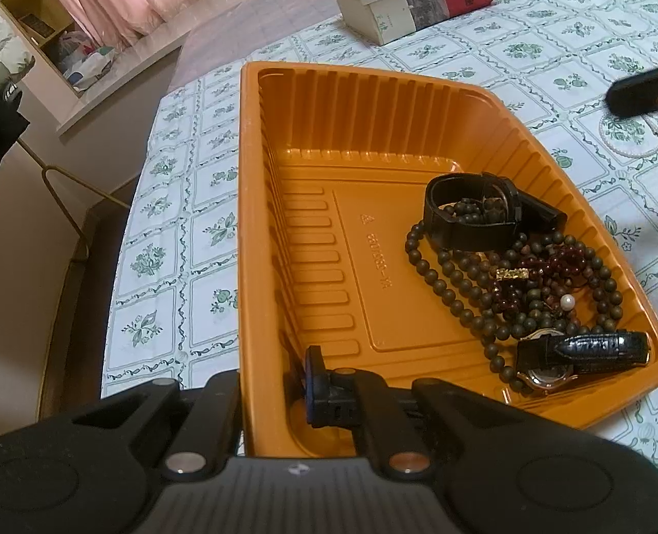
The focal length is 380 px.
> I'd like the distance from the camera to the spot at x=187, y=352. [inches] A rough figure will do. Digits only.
12
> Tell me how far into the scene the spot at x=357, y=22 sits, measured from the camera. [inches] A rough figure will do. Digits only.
20
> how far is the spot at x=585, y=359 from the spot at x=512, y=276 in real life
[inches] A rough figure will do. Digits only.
3
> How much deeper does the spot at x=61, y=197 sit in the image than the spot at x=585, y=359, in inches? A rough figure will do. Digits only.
45
